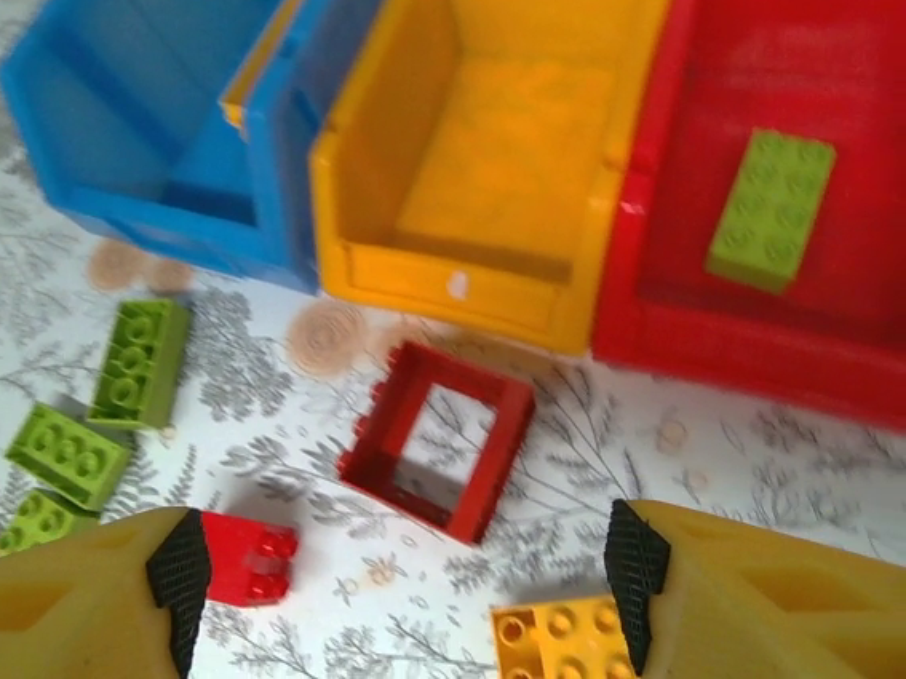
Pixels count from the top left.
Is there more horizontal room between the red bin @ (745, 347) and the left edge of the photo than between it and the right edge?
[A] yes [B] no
[A] yes
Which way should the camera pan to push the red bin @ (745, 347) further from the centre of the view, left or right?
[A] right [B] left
[B] left
